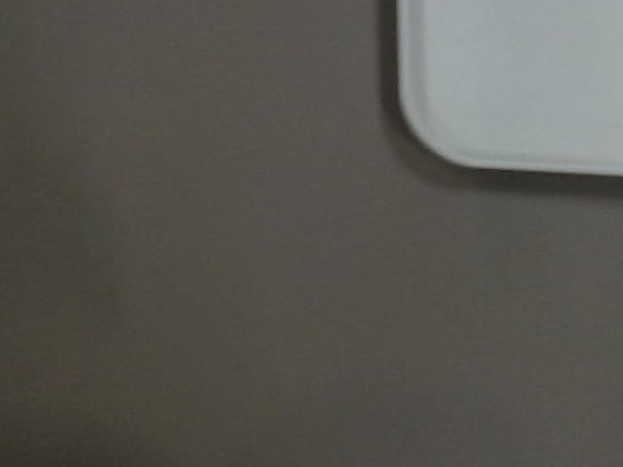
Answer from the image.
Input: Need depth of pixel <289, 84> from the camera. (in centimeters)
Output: Approximately 32.4 centimeters
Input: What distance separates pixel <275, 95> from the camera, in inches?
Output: Approximately 12.7 inches
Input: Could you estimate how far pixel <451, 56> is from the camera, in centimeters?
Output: Approximately 33.9 centimeters
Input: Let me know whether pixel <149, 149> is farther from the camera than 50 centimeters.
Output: No
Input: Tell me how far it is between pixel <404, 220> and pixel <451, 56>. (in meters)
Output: Approximately 0.081 meters
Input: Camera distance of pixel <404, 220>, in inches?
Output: Approximately 12.8 inches
